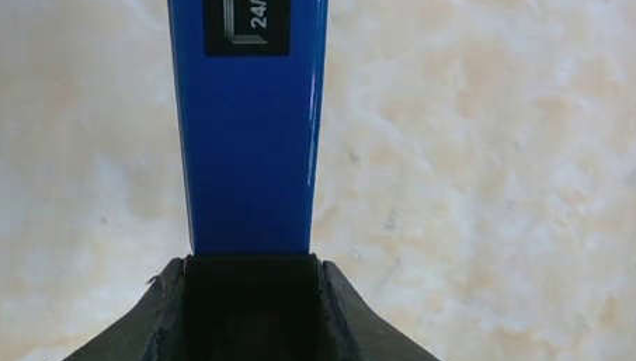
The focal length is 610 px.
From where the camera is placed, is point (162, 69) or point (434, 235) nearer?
point (162, 69)

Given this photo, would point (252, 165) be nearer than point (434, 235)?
Yes

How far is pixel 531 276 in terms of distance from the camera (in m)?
0.346

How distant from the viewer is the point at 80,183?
22.1 centimetres

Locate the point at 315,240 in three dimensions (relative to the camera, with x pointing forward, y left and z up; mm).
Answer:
(274, 2, -27)

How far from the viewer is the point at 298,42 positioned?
0.093m

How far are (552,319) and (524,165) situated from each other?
91mm

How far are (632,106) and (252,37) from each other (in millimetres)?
356

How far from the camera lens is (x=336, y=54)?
10.92 inches

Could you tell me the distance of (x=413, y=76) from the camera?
300 millimetres

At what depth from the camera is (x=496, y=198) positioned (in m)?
0.331

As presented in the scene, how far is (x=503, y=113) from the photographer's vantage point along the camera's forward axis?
0.331 m

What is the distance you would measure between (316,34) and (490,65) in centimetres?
25.2

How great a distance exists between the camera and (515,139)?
33.7cm

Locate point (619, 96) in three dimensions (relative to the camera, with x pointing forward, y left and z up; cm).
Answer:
(38.0, -17.8, 5.0)

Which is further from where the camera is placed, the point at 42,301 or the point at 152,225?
the point at 152,225

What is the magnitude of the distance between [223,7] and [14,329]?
175 millimetres

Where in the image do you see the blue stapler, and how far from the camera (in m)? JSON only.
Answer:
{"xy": [247, 72], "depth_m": 0.094}
